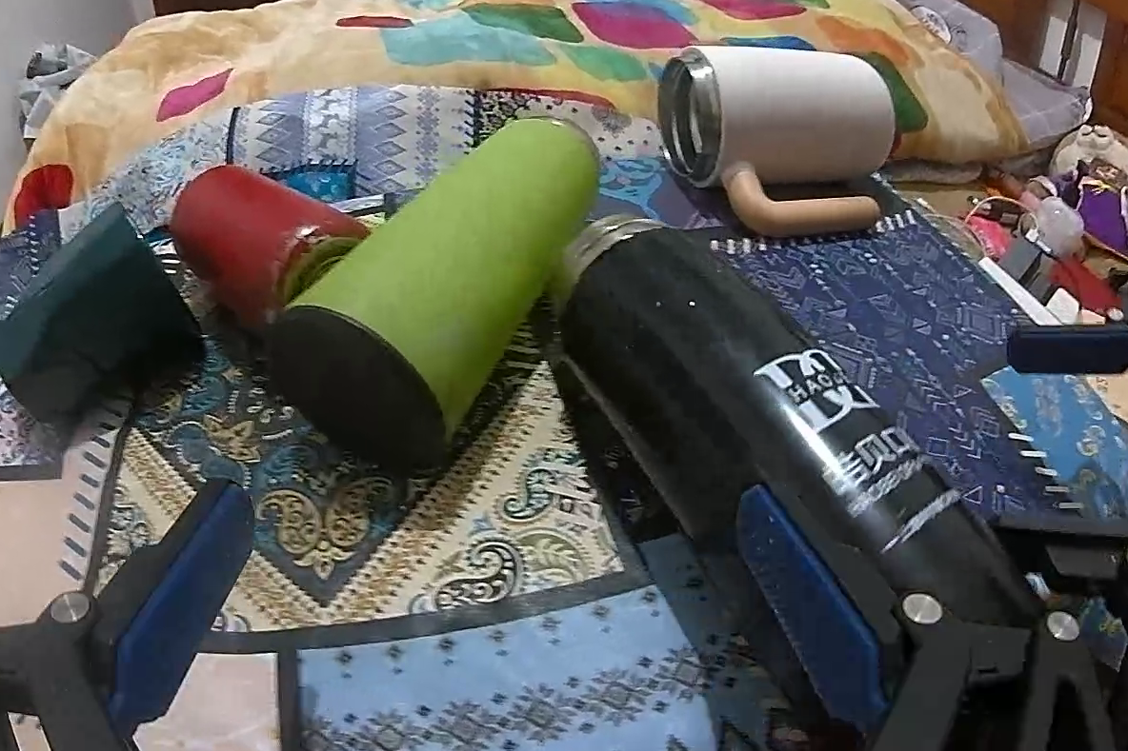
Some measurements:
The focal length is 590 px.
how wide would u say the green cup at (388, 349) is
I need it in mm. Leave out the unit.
59
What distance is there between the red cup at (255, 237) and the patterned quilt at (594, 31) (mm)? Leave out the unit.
627
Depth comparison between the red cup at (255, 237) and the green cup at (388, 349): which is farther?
red cup
